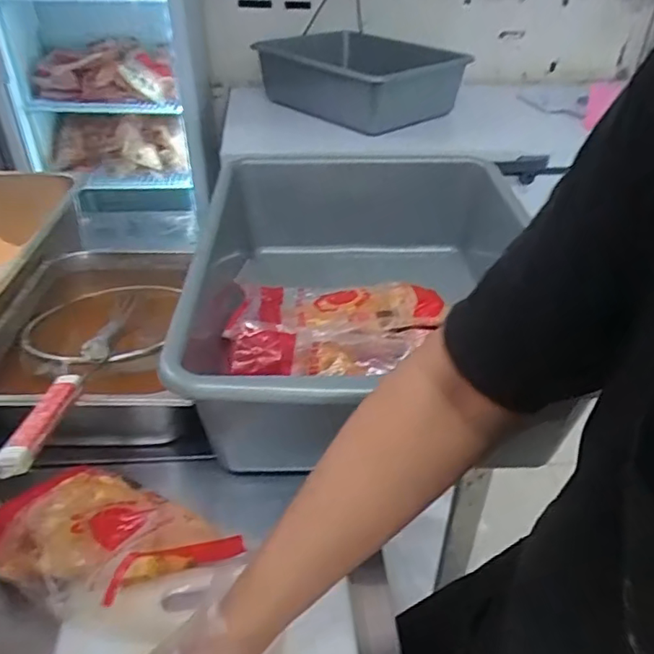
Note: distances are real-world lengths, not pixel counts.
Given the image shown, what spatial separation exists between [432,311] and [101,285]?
18.71 inches

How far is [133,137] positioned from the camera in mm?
1782

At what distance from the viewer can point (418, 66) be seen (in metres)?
1.615

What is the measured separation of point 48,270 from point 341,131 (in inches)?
42.48

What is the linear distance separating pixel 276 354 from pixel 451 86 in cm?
143.1

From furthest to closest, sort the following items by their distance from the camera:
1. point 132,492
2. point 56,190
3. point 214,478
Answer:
1. point 56,190
2. point 214,478
3. point 132,492

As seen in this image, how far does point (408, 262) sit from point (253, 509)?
1.937ft

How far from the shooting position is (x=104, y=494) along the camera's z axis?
0.534m

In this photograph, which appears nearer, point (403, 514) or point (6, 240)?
point (403, 514)

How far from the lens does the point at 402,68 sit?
159.0 cm

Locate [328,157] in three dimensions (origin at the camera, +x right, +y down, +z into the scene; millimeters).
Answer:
(5, -492, 1644)

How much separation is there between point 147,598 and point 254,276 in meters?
0.632

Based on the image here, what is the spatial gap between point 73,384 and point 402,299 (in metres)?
0.398

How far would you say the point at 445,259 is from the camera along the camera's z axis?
1.062m

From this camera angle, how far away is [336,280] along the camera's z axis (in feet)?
3.566

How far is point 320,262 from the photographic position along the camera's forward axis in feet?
3.433

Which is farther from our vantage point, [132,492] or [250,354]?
[250,354]

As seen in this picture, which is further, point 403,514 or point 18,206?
point 18,206

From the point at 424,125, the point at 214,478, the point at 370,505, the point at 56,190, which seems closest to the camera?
the point at 370,505

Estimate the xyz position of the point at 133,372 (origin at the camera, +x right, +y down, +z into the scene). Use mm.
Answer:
(-217, 51, 637)

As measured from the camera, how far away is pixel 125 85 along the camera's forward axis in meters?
1.716

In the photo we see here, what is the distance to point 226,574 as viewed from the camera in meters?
0.524

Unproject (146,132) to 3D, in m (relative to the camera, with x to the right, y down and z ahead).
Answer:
(-0.566, -0.609, 1.779)
